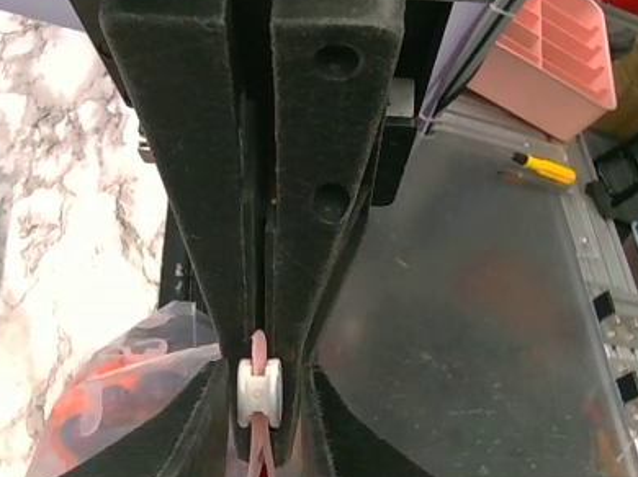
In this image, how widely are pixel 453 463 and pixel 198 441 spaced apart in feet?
1.86

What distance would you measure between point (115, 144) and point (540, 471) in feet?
1.82

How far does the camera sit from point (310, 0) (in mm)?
108

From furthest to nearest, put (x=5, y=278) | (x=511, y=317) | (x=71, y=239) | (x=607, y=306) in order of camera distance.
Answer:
(x=607, y=306)
(x=511, y=317)
(x=71, y=239)
(x=5, y=278)

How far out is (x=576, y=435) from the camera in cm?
69.4

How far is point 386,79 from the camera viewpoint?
116mm

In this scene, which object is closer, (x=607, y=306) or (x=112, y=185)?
(x=112, y=185)

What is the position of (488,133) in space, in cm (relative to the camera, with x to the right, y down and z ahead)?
(24.3, -15.0, 94.9)

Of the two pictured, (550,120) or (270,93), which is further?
(550,120)

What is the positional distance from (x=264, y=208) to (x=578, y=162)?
955 mm

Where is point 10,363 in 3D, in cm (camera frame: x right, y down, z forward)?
(-25.0, 10.1, 50.0)

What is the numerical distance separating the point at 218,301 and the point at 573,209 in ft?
2.85

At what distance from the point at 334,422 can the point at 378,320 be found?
57.7 centimetres

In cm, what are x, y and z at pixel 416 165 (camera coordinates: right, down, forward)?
(12.4, -9.2, 84.2)

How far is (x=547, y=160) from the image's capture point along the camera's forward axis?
0.93 m

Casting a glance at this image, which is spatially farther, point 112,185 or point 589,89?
point 589,89

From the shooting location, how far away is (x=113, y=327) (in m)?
0.55

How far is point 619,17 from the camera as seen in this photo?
1.35 m

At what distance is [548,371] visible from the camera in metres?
0.73

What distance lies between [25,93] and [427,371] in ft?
1.66

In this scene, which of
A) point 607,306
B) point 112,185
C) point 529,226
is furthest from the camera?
point 529,226

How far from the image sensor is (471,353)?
69.9 cm

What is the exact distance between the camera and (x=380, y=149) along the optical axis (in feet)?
0.55
